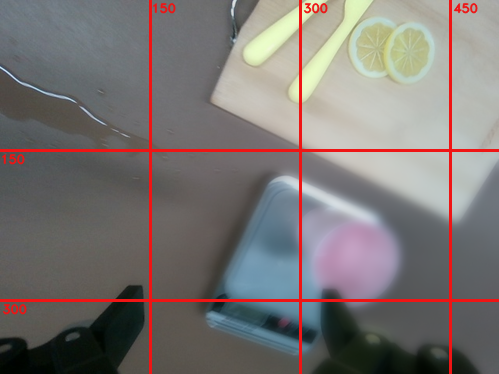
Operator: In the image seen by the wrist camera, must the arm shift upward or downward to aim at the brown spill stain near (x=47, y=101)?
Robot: up
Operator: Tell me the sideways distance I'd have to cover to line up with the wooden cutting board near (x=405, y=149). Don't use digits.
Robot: one hundred eighty-five millimetres to the right
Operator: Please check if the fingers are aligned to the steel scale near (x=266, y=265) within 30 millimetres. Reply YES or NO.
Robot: NO
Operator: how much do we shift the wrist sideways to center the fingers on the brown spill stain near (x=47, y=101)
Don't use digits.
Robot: two hundred one millimetres to the left
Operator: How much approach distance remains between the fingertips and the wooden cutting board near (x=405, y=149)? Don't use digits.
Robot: one hundred eighty-seven millimetres
